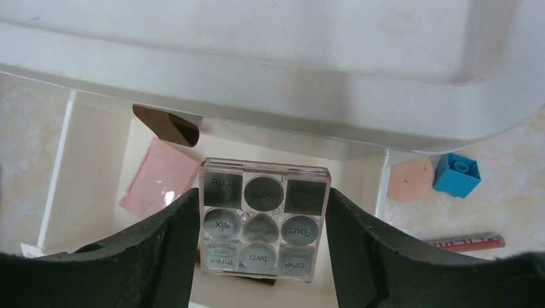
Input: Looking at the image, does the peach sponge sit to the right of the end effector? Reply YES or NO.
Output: YES
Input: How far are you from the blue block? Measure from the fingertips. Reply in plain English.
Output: The Euclidean distance from the gripper fingertips to the blue block is 220 mm.
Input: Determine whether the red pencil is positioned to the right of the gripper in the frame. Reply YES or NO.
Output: YES
